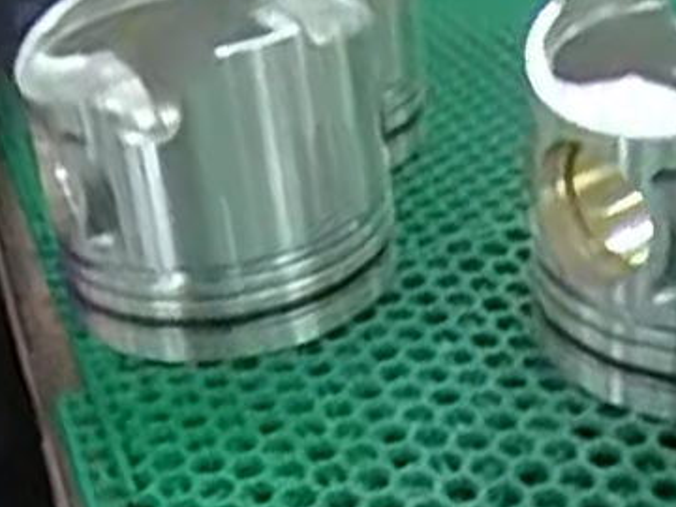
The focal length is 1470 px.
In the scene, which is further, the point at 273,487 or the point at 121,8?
the point at 121,8

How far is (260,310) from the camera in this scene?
1.504ft

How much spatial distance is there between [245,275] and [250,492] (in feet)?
0.27

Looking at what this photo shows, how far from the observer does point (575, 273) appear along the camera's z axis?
1.367ft

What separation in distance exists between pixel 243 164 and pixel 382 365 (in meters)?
0.07

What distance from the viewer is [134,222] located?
0.45 m

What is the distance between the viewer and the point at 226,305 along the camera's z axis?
0.46 m

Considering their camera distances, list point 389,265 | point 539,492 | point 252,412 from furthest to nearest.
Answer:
point 389,265 → point 252,412 → point 539,492

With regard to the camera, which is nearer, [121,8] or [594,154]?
[594,154]

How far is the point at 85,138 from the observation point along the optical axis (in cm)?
43.3

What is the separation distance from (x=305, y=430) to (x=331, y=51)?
110mm

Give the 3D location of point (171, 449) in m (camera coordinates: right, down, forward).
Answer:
(-0.048, 0.056, 0.421)

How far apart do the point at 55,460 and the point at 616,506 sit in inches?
6.72

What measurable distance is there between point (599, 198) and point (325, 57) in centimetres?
8.8

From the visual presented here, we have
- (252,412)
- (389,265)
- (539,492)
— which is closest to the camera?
(539,492)

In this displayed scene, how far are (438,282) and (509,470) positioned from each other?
96 mm

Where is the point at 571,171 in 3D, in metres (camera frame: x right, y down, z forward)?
(0.065, -0.023, 0.410)

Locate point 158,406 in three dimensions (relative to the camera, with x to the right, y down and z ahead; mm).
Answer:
(-54, 46, 441)

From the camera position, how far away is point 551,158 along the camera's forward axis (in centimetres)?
40.5

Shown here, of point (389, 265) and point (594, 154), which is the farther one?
point (389, 265)

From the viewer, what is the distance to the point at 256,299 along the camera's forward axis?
1.500 ft

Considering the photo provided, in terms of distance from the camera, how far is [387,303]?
0.47 metres

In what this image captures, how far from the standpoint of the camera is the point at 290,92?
429mm
